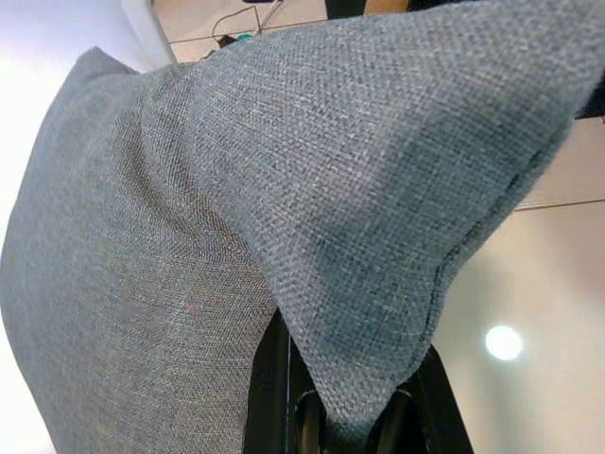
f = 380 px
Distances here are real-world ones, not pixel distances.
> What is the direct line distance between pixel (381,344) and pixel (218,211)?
5.5 cm
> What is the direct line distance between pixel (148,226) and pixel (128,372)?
4.8 cm
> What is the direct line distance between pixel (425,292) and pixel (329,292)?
1.6 cm
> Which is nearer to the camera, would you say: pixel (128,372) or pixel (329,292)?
Pixel (329,292)
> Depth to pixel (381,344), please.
6.3 cm
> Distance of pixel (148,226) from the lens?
12.2 cm
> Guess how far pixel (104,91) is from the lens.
18.2 cm
